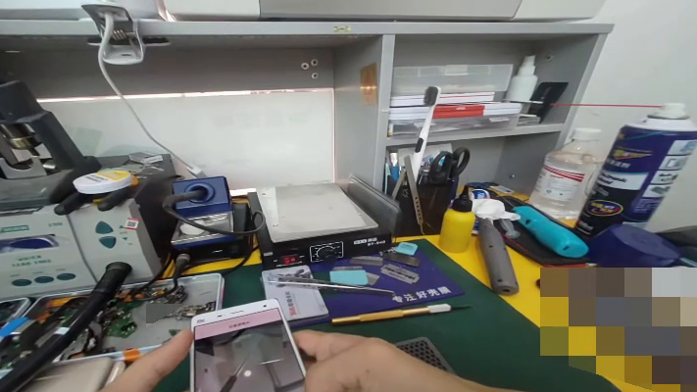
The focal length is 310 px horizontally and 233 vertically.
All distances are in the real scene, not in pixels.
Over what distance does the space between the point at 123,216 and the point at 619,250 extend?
51.7 centimetres

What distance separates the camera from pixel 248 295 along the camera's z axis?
33.8cm

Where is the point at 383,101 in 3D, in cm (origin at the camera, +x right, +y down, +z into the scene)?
(4.3, -15.5, 38.6)

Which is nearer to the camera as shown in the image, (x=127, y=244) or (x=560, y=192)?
(x=127, y=244)

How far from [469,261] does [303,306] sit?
0.21 metres

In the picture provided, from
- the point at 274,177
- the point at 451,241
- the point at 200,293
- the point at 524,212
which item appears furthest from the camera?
the point at 274,177

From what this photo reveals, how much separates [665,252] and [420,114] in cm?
31.9

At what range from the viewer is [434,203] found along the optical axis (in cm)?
44.0

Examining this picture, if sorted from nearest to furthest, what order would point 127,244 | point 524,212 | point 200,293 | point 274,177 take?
point 127,244 → point 200,293 → point 524,212 → point 274,177

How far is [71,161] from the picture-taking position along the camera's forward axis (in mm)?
303

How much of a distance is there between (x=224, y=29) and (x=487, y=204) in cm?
44.6

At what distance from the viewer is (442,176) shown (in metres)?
0.40

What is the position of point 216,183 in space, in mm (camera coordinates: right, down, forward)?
(-180, -22, 408)

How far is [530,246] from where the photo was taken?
1.411ft

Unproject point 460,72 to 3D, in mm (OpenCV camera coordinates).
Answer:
(143, -212, 410)

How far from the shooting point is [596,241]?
39.7 cm

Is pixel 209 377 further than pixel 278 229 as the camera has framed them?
No

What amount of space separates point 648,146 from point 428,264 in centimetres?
29.7

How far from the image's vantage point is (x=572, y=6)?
40.7cm

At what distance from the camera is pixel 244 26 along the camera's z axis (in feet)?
0.97

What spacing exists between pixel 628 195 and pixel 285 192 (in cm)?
43.5

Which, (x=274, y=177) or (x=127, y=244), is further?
(x=274, y=177)

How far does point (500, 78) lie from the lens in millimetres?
434
